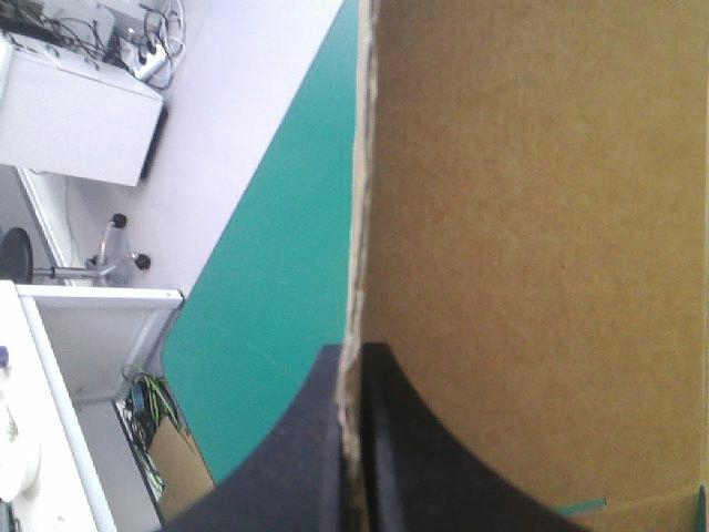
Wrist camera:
- the board at pixel column 532, row 222 vs the spot at pixel column 139, row 294 nearer: the board at pixel column 532, row 222
- the spot at pixel column 152, row 318 to the spot at pixel column 117, row 108 straight line: 2.8ft
- measured depth of the spot at pixel column 414, row 503: 0.2ft
- the spot at pixel column 152, row 318 depth (from camera): 7.1ft
- the spot at pixel column 52, row 262 camera depth: 9.9ft
- viewer distance to the spot at pixel column 117, row 108: 7.3ft
